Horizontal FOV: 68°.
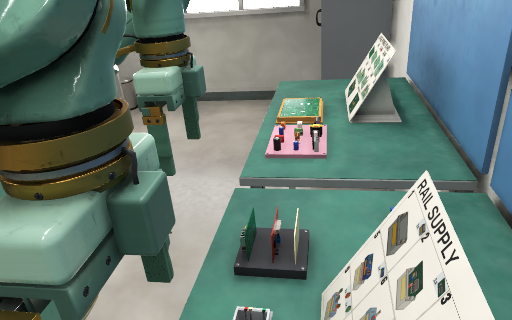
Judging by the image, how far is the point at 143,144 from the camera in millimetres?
232

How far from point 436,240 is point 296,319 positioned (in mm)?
312

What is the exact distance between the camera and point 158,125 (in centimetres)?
45.8

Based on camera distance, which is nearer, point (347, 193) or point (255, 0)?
point (347, 193)

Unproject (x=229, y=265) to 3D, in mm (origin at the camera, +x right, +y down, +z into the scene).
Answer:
(-55, 220, 795)

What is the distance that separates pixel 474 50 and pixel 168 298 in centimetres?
163.9

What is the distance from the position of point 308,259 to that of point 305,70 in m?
3.887

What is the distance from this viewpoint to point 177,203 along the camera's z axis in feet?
8.698

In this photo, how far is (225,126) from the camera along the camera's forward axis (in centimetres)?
394.1

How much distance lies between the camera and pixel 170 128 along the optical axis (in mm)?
4011

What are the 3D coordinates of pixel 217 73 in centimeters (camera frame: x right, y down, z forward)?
(-46.9, -105.4, 463.7)

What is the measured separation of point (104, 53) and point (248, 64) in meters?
4.485

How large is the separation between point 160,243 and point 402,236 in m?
0.417

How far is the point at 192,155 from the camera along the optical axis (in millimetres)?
3354

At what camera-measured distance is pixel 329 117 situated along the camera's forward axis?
153.6cm

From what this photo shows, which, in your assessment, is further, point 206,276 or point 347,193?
point 347,193

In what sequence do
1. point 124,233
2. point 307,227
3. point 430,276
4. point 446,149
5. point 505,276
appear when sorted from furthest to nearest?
point 446,149 > point 307,227 > point 505,276 > point 430,276 > point 124,233

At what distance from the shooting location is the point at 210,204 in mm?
2607

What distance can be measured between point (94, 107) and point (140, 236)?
0.068 metres

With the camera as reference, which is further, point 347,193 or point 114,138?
point 347,193

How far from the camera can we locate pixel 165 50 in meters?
0.455

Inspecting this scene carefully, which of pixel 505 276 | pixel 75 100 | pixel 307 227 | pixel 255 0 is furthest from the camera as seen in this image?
pixel 255 0

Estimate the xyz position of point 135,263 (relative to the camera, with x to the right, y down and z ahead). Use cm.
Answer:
(-67.0, 57.5, 211.5)
